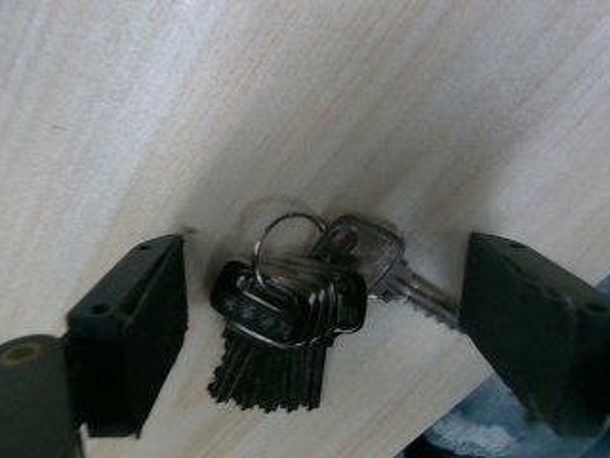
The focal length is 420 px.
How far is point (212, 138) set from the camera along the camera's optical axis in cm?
9.4

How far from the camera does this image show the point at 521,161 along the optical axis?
9.7cm

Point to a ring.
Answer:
[258, 249]

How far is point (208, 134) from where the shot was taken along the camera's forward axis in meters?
0.093

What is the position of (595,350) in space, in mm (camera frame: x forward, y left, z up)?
(64, -44, -19)

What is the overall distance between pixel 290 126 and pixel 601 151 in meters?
0.071

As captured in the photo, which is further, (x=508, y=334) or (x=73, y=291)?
(x=73, y=291)

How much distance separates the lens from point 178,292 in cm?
8.5

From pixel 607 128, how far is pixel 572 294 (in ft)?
0.160

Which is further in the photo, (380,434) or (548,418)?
(380,434)

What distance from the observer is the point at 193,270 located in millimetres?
108

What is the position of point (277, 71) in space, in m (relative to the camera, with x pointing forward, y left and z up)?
(0.088, 0.006, 0.034)

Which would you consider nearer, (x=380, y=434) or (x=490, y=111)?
(x=490, y=111)

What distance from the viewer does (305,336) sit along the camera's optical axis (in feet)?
0.350

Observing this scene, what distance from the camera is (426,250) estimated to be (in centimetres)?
10.6

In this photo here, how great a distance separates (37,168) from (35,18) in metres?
0.033

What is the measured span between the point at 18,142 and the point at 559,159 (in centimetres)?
12.5

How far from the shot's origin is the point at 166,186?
0.098 meters
